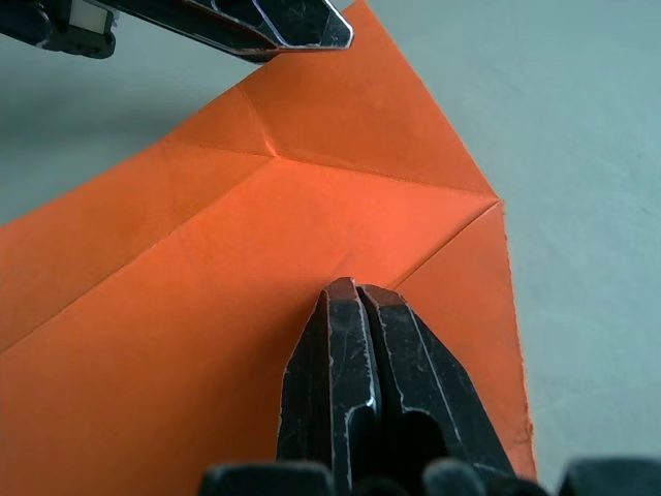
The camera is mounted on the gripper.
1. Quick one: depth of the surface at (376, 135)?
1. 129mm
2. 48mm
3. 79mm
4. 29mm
1
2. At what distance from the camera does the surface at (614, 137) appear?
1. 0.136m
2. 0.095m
1
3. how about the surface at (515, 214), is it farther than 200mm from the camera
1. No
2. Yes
1
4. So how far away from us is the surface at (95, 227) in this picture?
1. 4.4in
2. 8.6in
1
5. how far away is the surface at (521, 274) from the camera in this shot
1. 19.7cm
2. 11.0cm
2
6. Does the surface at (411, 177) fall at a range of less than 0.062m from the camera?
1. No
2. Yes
1
